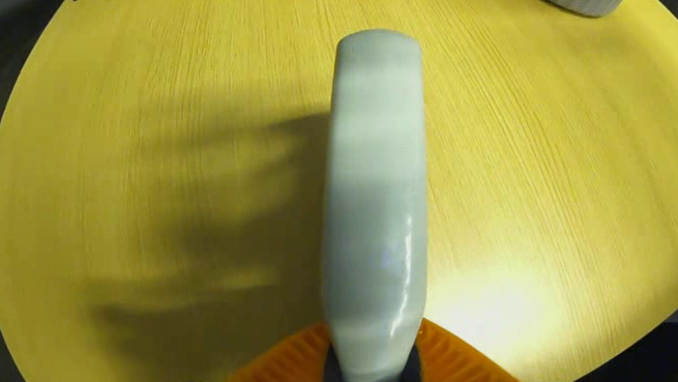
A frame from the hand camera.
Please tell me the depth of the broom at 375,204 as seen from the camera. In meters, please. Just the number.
0.096
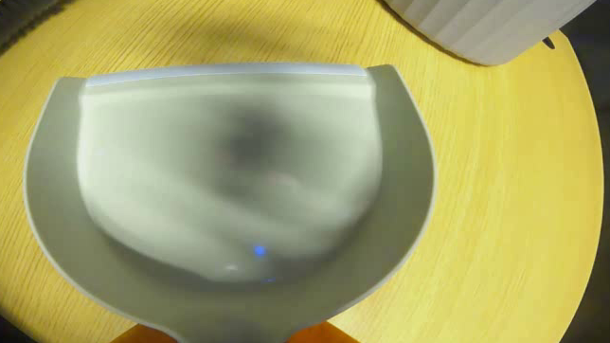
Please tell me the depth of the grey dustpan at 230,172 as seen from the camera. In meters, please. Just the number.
0.165
